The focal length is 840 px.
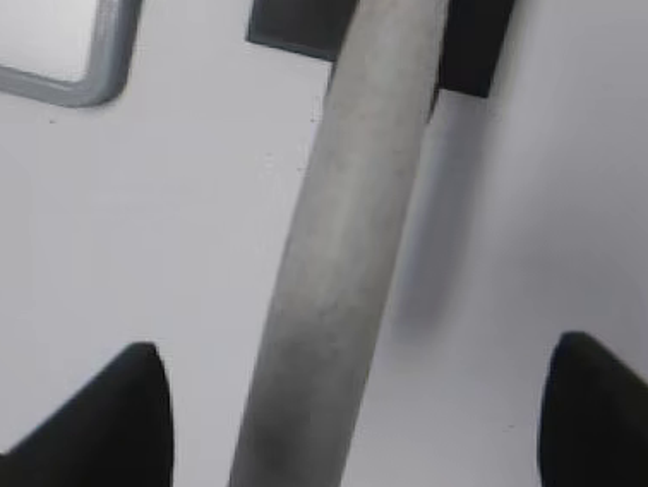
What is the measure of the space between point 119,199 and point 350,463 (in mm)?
123

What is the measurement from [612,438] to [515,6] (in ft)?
0.622

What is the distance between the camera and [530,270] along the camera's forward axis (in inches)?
10.98

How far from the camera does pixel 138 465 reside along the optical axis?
0.344 feet

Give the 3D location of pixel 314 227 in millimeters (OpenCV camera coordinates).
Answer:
(-1, -2, 128)

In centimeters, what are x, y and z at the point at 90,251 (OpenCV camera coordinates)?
(-7.7, 0.2, 28.3)

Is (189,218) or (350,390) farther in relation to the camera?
(189,218)

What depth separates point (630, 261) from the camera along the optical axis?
27.7 cm

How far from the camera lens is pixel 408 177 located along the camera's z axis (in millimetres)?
129

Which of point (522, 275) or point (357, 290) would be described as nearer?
point (357, 290)

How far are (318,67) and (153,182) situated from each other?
0.065 metres

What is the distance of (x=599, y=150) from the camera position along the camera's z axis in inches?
10.48

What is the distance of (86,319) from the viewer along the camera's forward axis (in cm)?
29.0

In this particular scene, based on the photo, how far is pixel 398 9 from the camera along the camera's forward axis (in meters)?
0.122

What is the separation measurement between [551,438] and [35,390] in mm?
226

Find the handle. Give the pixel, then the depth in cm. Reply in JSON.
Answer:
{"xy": [357, 184], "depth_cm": 12.5}

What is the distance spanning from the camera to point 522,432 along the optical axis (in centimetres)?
29.7

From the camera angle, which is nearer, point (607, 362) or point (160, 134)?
point (607, 362)
